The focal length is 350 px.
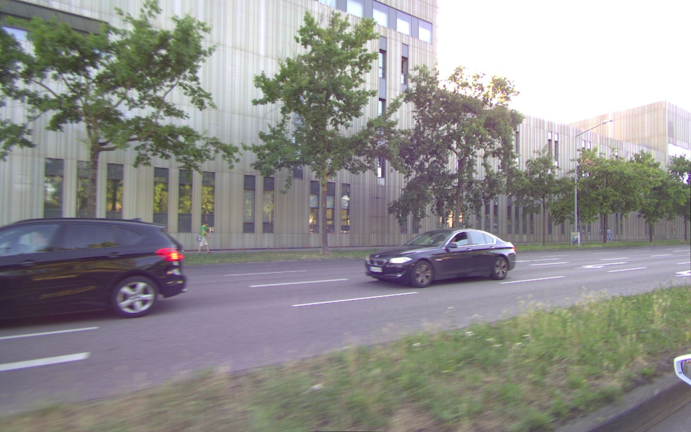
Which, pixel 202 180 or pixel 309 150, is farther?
pixel 202 180

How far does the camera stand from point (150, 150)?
67.3ft

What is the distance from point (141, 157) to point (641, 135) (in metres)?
73.9

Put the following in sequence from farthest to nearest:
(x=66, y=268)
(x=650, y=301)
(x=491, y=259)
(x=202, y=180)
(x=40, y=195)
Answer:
(x=202, y=180) > (x=40, y=195) > (x=491, y=259) > (x=66, y=268) > (x=650, y=301)

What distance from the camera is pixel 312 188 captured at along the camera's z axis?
2576 cm

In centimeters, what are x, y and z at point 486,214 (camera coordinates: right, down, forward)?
(1394, -43, 3567)

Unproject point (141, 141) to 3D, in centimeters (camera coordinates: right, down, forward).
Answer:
(-975, -349, 1671)

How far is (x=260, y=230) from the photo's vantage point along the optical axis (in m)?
23.7

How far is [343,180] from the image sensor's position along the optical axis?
27.1m

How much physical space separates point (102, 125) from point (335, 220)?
15958 millimetres

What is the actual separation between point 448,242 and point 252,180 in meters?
16.9

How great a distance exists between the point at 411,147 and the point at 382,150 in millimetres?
3137

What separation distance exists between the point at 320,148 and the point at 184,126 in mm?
6538

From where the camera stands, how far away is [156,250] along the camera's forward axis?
5938 mm

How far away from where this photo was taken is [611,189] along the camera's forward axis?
31701mm

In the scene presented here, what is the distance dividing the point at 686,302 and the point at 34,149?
979 inches

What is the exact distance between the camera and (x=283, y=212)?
24.6 metres

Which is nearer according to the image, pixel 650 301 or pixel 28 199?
pixel 650 301

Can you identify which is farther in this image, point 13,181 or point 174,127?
point 13,181

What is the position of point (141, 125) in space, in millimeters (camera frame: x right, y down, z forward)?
(-9363, -4042, 16024)

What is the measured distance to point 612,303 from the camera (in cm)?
521

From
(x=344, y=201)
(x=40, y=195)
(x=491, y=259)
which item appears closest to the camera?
(x=491, y=259)

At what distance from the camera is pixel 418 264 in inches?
350
